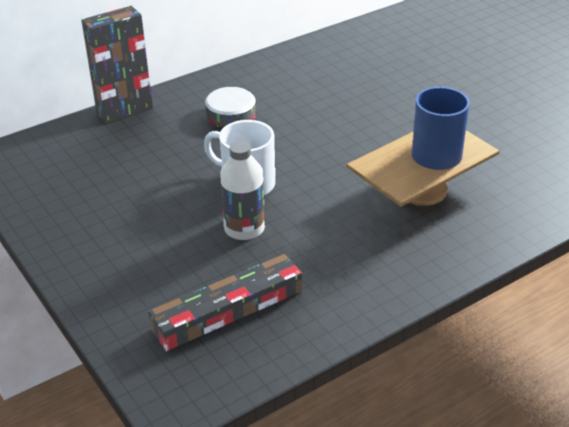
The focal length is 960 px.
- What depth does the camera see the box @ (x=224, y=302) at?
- 1.26 m.
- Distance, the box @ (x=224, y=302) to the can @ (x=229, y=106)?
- 0.47 m.
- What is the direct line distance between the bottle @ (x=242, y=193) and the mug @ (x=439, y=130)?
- 0.30 m.
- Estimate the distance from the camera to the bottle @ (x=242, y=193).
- 1.35 m.
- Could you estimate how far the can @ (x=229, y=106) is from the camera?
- 1.62 m.
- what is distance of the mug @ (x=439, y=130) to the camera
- 1.38 m.
